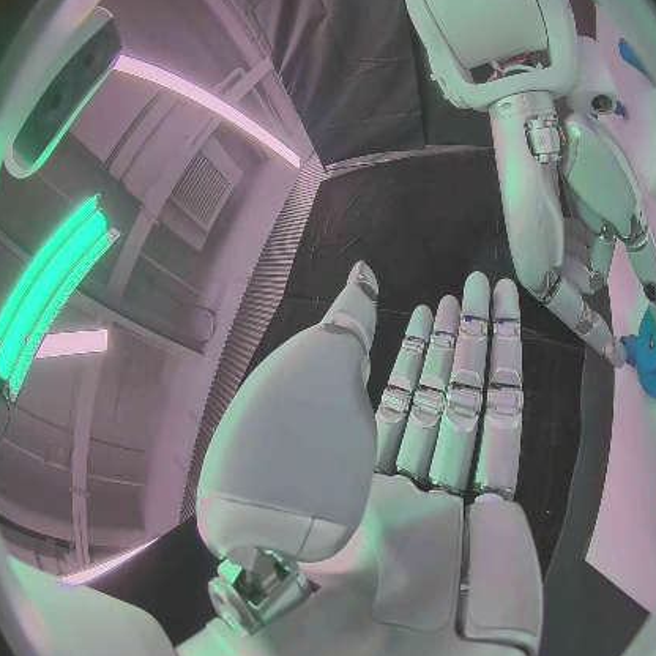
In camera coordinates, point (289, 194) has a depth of 1.71 m.
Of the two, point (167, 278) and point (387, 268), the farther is point (167, 278).
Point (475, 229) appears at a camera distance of 0.70 m.
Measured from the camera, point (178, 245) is 1.85 m away.
